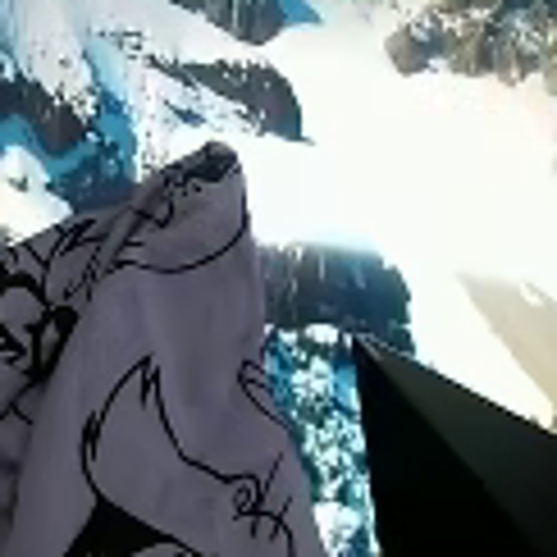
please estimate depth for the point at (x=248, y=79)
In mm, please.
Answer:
567mm
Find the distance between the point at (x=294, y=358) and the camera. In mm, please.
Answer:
525mm
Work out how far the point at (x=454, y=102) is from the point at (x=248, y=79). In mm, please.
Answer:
109mm
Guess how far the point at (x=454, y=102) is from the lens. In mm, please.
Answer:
570mm
